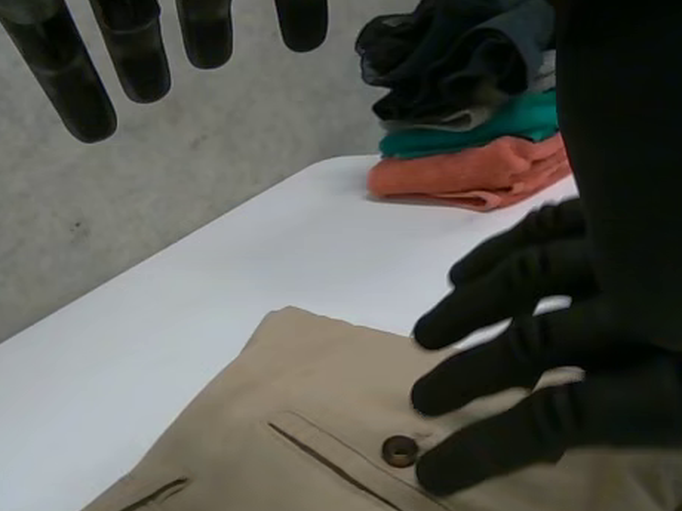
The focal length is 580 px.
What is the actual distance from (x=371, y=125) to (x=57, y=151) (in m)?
0.599

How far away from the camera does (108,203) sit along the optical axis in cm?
69.9

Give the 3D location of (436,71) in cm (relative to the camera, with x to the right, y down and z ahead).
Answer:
(9.0, -17.5, 56.1)

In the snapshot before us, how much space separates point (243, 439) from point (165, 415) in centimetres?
15.3

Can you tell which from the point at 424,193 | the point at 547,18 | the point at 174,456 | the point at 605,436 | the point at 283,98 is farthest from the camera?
the point at 283,98

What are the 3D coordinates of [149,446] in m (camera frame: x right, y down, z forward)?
(-0.126, 0.125, 0.373)

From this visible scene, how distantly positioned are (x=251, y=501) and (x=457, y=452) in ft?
0.335

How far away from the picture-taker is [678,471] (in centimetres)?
21.3

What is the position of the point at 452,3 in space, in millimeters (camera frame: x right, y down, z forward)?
(98, -223, 522)

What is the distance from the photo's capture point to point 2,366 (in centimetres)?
55.1

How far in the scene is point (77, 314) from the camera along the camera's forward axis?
2.041 ft

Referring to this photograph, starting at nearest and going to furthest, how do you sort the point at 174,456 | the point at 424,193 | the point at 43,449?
the point at 174,456 → the point at 43,449 → the point at 424,193

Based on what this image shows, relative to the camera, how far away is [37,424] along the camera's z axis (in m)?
0.432

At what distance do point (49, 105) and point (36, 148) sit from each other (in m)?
0.051

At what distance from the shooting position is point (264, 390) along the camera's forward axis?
30.2 cm

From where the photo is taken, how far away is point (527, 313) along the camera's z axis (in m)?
0.204

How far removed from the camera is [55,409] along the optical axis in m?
0.444

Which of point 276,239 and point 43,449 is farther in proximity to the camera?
point 276,239

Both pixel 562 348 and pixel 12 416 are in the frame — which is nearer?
pixel 562 348

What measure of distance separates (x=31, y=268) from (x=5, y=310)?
53mm

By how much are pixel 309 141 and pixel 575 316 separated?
2.704ft

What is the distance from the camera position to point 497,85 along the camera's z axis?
1.739 ft

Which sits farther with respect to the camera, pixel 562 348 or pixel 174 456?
pixel 174 456
